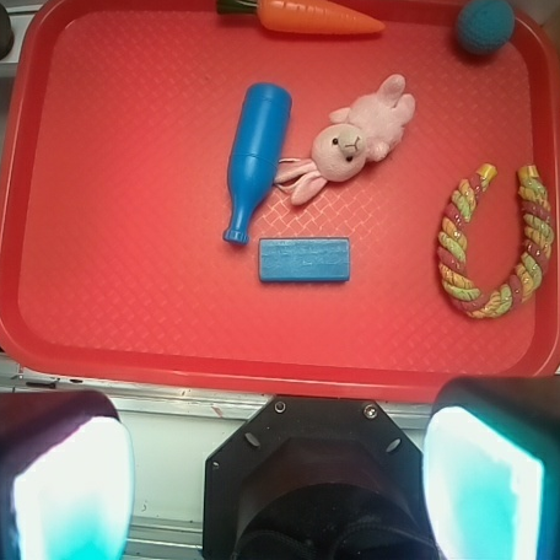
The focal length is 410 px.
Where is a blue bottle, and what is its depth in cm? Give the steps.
Pixel: (253, 154)
Endpoints: (234, 242), (273, 84)
Size in pixels = √((273 - 234)² + (242 - 84)²) = 163 px
Actual size ≈ 10.8 cm
Depth = focal length × actual size / size in pixels = 410 × 10.8 / 163 = 27.2 cm
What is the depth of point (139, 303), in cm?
28.8
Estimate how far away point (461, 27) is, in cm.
28.1
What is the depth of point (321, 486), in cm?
19.4
